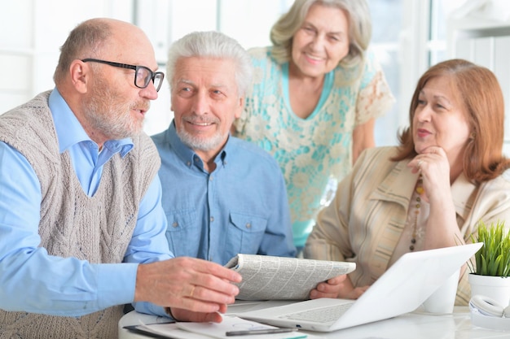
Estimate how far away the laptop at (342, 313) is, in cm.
163.1
